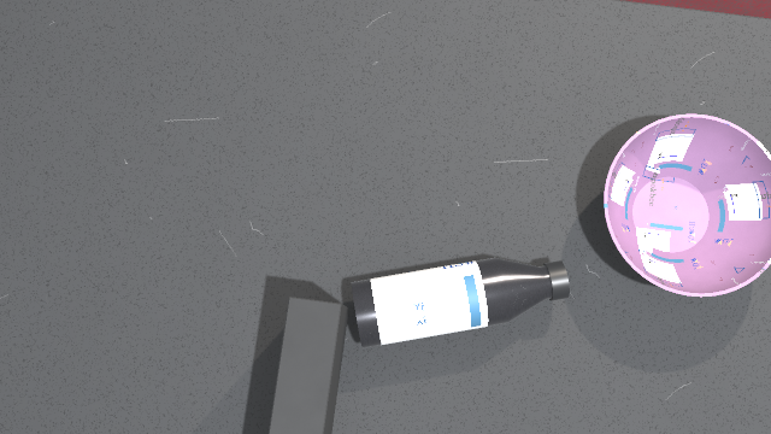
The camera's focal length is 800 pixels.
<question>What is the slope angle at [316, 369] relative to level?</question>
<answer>Approx. 0 deg</answer>
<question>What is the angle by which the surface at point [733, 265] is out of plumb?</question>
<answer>Approx. 33 deg</answer>
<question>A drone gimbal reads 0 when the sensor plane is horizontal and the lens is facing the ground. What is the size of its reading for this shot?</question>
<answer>Approx. 8 deg</answer>
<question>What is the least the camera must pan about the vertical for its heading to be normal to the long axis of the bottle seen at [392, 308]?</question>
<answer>Approx. 10 deg</answer>
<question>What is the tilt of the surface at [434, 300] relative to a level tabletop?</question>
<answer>Approx. 0 deg</answer>
